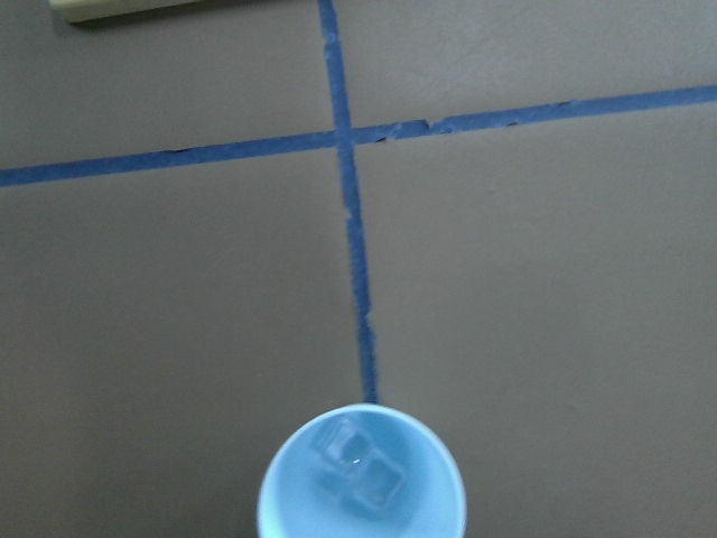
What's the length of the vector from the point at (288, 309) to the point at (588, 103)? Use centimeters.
21.0 centimetres
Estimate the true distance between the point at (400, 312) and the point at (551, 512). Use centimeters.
13.3 centimetres
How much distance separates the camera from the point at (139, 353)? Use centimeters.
28.6 centimetres
